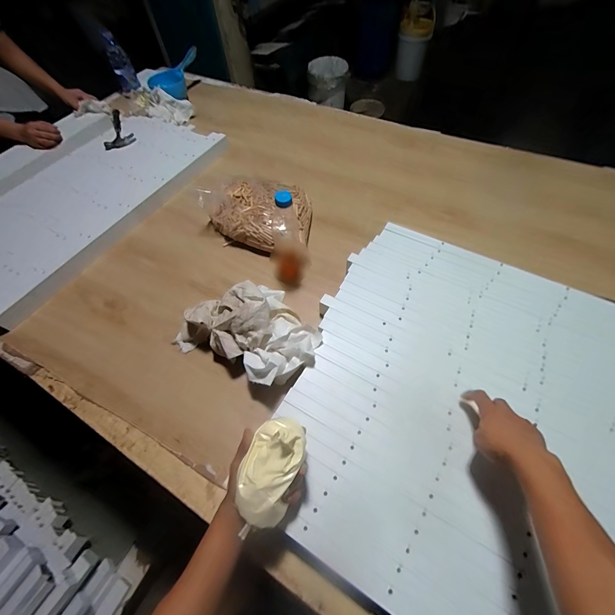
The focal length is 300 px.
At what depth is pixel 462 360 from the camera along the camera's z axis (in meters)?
0.547

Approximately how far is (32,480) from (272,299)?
1182 mm

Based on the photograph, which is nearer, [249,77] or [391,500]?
[391,500]

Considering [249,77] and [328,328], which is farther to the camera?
[249,77]

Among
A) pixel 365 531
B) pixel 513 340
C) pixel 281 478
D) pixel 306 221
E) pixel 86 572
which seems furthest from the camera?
pixel 86 572

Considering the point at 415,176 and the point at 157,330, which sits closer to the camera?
the point at 157,330

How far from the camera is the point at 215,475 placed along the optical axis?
0.514m

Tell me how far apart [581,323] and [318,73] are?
2554mm

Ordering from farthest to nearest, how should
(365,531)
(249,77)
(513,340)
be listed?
1. (249,77)
2. (513,340)
3. (365,531)

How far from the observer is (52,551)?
0.911m

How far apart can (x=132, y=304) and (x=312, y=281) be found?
1.393 feet

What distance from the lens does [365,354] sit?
56.9cm

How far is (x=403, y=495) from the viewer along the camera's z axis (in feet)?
1.470

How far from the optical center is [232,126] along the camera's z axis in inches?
44.92

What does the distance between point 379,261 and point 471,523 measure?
485mm

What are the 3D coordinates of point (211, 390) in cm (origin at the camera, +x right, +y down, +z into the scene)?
(-18.2, 15.9, 57.9)

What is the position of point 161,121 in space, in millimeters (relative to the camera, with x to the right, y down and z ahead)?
(-493, -626, 1025)

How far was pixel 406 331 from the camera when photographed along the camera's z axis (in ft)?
1.920

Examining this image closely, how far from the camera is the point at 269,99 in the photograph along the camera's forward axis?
1.166 metres

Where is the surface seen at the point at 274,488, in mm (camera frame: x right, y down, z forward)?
(-42, 229, 384)

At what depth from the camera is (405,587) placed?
39.5 centimetres

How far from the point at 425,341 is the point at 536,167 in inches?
28.54

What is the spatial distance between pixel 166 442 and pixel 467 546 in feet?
1.609
